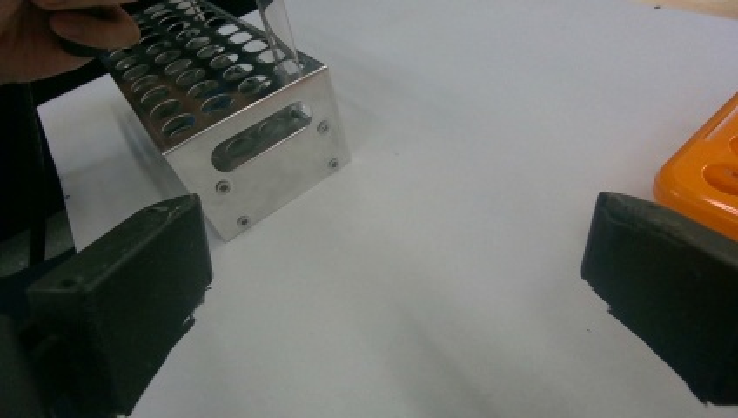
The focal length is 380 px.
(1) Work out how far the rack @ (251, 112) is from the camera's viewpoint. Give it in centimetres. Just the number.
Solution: 20.2
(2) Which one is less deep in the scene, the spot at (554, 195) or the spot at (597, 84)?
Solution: spot at (554, 195)
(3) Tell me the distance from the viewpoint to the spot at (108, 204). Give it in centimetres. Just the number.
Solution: 28.5
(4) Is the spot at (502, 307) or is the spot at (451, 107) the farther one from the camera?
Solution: spot at (451, 107)
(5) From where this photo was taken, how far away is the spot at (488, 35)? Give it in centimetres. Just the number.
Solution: 35.5
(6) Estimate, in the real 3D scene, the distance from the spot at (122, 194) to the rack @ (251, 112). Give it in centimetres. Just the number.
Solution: 16.0
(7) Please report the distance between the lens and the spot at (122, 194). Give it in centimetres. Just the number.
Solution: 29.1
